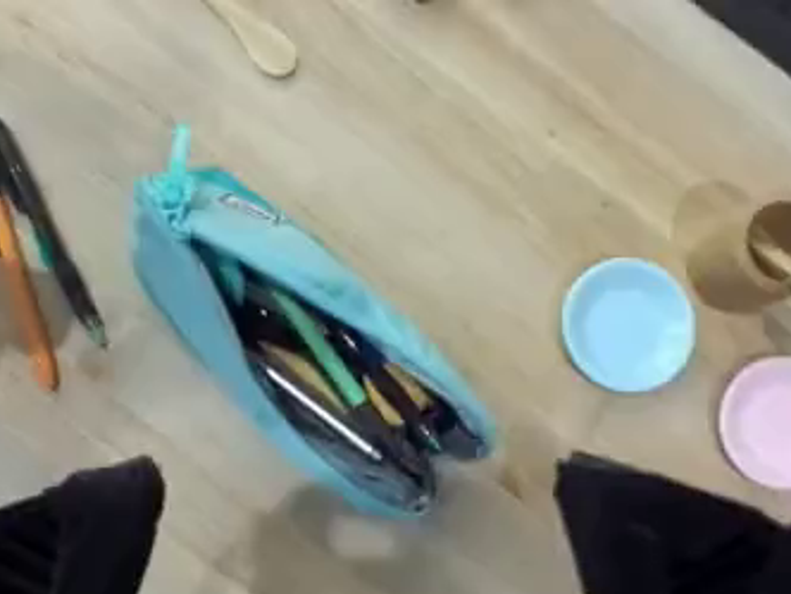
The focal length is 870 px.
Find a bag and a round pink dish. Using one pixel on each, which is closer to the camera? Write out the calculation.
Bag: at (346, 385), depth ≈ 46.9 cm
Round pink dish: at (785, 416), depth ≈ 52.1 cm
Comparison: 46.9 < 52.1
Closer: bag
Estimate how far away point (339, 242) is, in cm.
51.5
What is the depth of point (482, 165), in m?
0.524
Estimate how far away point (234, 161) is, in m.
0.514
